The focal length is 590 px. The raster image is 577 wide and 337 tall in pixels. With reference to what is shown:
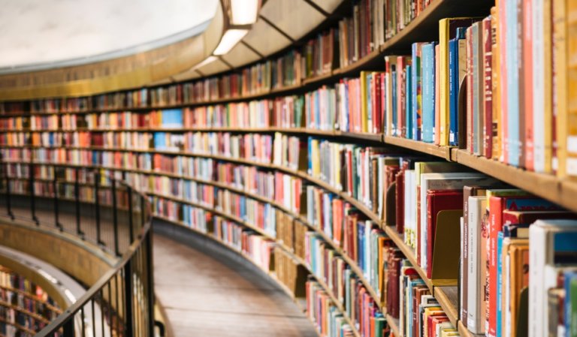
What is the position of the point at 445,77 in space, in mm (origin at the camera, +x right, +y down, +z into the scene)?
(417, -241, 1558)

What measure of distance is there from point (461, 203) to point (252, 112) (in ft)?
13.5

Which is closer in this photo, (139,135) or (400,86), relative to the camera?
(400,86)

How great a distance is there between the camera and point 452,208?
1.66 metres

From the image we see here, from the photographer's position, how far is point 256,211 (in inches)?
219

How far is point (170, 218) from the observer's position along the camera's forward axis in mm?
7852

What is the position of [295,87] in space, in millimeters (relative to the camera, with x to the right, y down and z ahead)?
(54, -613, 4445)

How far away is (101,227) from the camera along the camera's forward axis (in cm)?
827

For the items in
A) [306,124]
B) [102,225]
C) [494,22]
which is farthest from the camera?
[102,225]

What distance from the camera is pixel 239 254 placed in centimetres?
671

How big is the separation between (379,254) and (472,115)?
1.26 meters

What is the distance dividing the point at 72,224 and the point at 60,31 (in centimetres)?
470

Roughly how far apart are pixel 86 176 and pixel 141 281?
247 inches

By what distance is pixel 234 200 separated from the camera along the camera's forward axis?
6.19 metres

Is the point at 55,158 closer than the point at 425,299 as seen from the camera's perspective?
No

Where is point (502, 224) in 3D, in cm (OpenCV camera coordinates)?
(43, 11, 118)

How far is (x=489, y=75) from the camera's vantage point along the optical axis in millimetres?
1222

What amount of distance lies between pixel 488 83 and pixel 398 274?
3.98 feet

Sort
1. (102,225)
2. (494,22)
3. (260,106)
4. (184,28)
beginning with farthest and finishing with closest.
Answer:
(184,28), (102,225), (260,106), (494,22)

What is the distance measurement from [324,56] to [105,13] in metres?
8.26

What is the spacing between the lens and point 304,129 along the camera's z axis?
4.19 metres

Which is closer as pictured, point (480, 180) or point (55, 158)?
point (480, 180)

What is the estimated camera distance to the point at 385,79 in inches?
95.3
